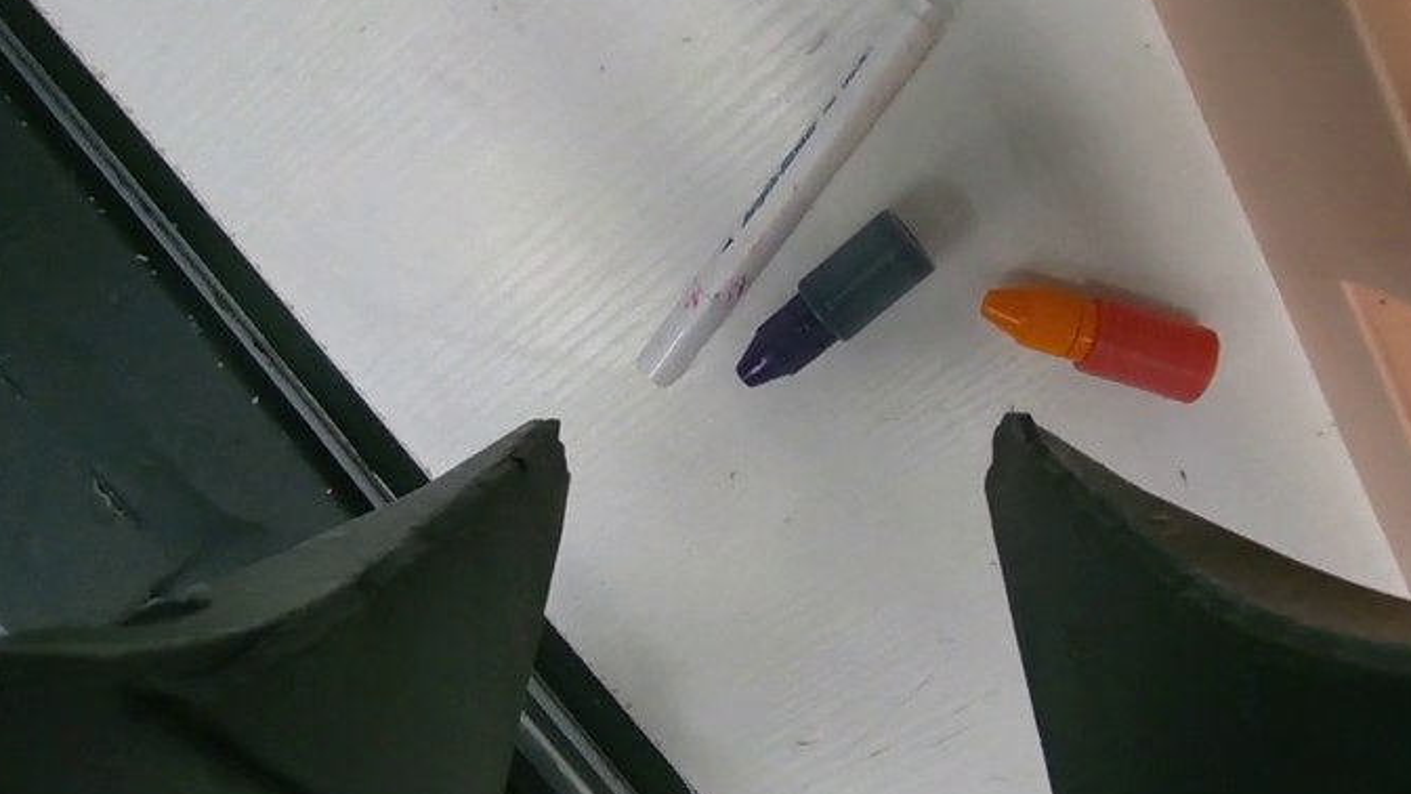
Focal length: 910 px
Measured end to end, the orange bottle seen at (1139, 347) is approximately six centimetres.
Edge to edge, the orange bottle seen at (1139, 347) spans two centimetres.
